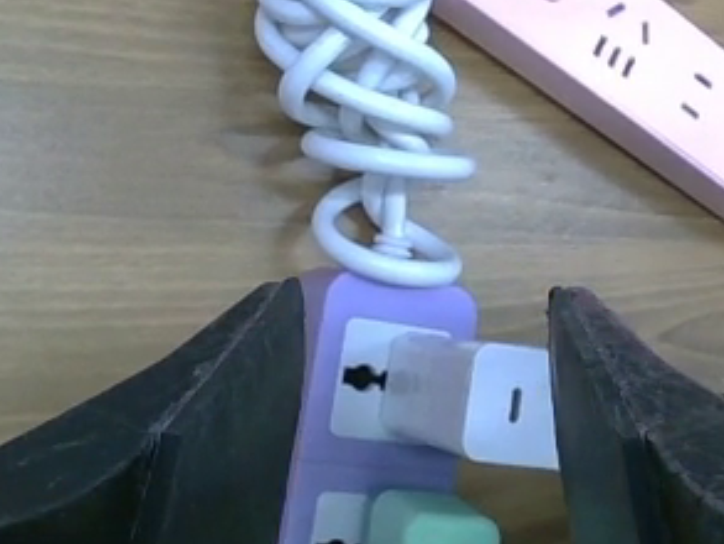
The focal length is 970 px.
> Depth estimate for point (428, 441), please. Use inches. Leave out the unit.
9.8
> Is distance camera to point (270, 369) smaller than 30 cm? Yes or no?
Yes.
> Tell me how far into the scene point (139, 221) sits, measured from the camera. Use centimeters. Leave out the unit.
29.4
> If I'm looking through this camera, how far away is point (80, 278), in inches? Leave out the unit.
11.4
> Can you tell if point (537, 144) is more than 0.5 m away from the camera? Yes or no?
No.
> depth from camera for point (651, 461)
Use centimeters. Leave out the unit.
8.1
